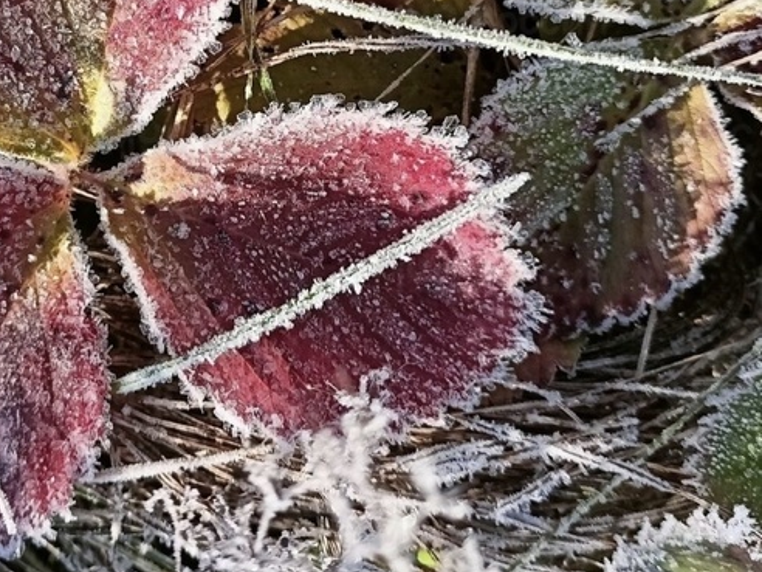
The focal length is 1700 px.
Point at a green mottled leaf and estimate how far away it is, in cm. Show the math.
Position in the image: (612, 185)
Opposite edges: (541, 64), (674, 293)
Size in the image = √((674 − 541)² + (293 − 64)²) = 265 px
True size ≈ 2.8 cm
Distance = focal length × true size / size in the image = 1700 × 2.8 / 265 = 18.0 cm
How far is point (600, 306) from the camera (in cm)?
18.1
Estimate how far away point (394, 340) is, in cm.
16.9
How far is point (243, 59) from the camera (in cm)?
18.5
